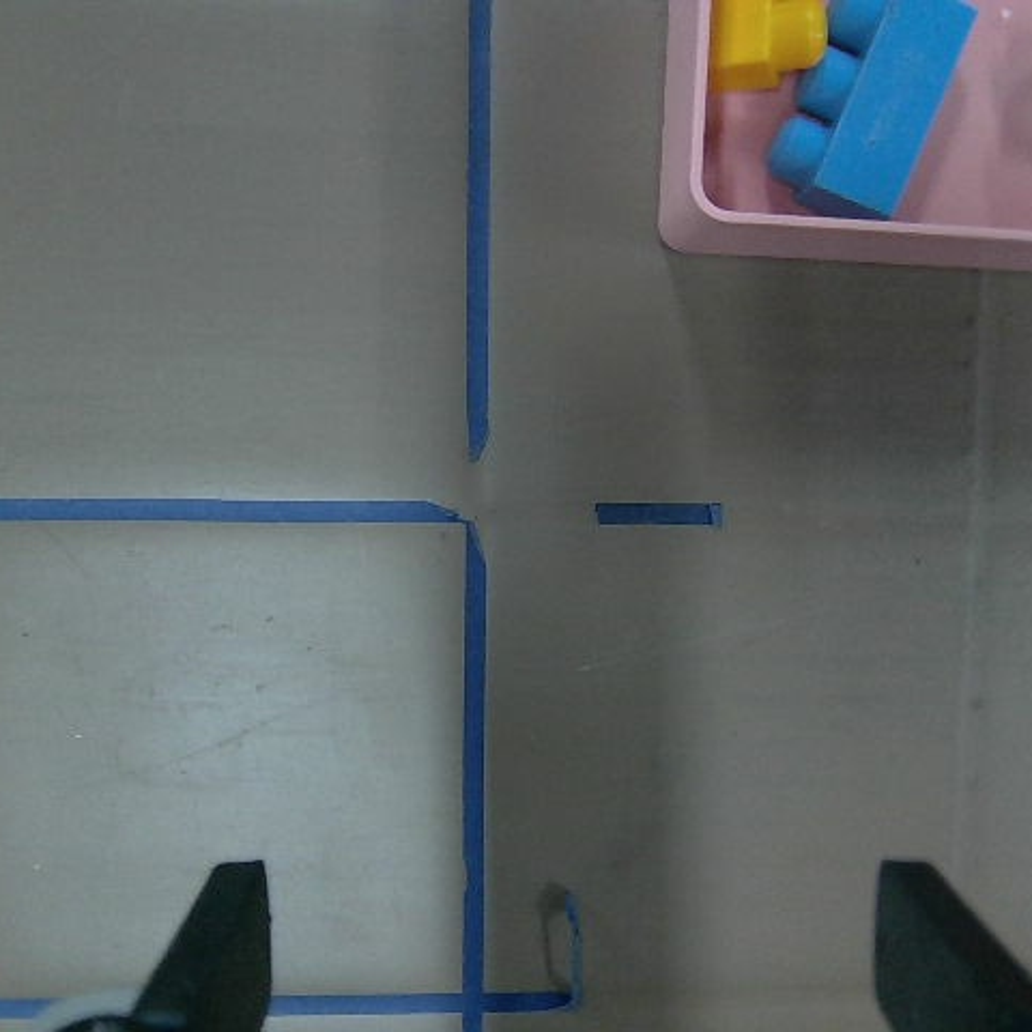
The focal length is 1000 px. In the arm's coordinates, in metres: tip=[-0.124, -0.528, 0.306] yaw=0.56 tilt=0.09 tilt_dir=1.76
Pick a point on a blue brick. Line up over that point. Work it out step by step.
Blue brick: at (848, 155)
Where the gripper would land: (513, 624)
Offset right in the image ≈ 0.148 m
Offset up in the image ≈ 0.204 m
Image right, in the arm's axes = (cos(yaw), sin(yaw)) = (cos(0.56), sin(0.56)) = (0.847, 0.531)
Image up, in the arm's axes = (-sin(yaw), cos(yaw)) = (-0.531, 0.847)
Move = offset right × image right + offset up × image up = 0.148 × (0.847, 0.531) + 0.204 × (-0.531, 0.847) = (0.017, 0.251) m
Target = tip + move = (-0.124, -0.528) + (0.017, 0.251) = (-0.107, -0.277) m
Distance to move = √(0.017² + 0.251²) = 0.252 m
Lined up already (within 0.02 m)? 0.252 ≥ 0.02, so no
